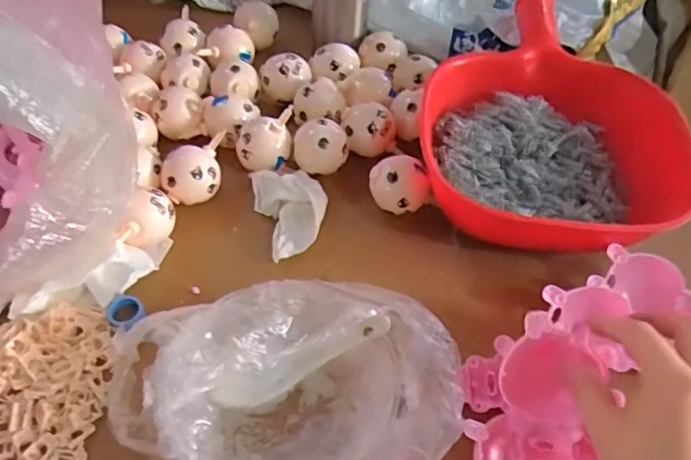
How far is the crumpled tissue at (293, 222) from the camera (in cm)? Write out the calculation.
Edges: (276, 171), (276, 262)
True span ≈ 7.5 cm
Span in pixels = 262 - 171 = 91 px
Focal length ≈ 580 px
Depth = focal length × true span / span in pixels = 580 × 7.5 / 91 = 47.8 cm
